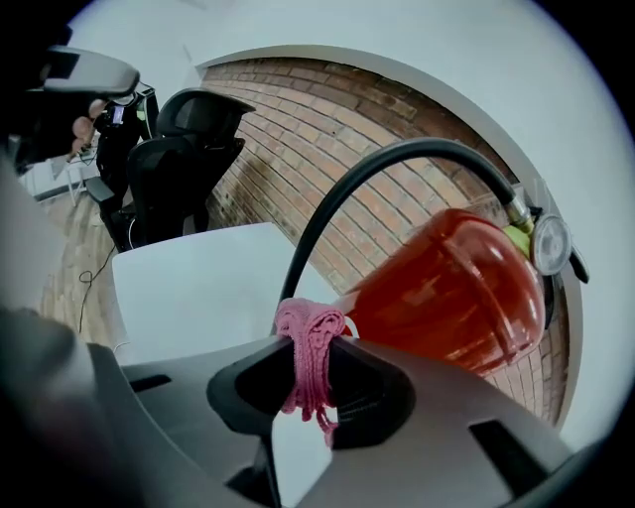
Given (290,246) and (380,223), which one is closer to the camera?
(380,223)

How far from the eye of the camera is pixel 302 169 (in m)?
0.530

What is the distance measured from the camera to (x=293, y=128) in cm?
49.3

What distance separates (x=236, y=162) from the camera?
0.722 m

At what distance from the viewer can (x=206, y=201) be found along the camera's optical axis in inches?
40.78

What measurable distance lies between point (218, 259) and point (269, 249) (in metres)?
0.190

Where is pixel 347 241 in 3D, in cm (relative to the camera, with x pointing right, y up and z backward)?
(12.3, 7.3, -52.0)

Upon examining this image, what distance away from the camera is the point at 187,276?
31.8cm

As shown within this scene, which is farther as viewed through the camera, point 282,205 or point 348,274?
point 282,205

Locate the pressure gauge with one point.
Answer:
(549, 245)

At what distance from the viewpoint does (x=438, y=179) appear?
12.41 inches

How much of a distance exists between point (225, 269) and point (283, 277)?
18.5 centimetres

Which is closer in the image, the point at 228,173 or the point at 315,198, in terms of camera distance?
the point at 315,198

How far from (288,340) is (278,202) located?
0.647 metres

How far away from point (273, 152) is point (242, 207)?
0.357 meters

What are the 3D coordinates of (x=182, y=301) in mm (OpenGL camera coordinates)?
(-304, -90, -279)

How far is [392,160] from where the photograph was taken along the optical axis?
3.11 inches

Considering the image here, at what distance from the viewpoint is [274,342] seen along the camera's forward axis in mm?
84

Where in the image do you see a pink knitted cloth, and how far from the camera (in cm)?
[310, 321], 9.3 cm
